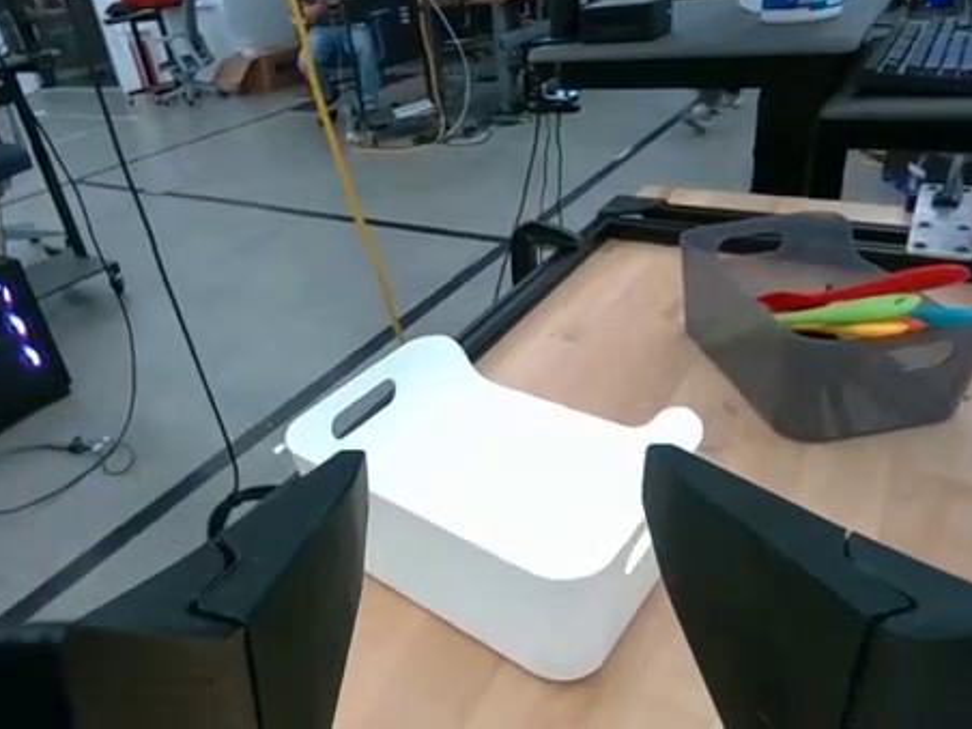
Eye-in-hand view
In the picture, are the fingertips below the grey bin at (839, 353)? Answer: Yes.
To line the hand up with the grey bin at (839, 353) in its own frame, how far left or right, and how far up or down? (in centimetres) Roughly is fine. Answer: It's 22 centimetres right and 8 centimetres down.
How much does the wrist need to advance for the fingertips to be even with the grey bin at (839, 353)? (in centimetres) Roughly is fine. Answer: 28 centimetres or so.
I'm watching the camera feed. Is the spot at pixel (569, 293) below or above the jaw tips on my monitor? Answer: The spot at pixel (569, 293) appears above the jaw tips in the frame.
